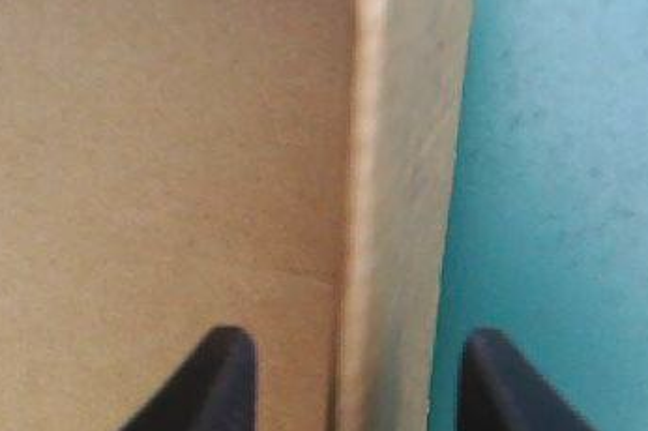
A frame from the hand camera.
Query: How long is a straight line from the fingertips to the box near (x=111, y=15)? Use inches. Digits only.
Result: 5.6
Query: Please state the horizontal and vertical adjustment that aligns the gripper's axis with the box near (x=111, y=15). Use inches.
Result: 2.4 left; 0.9 up
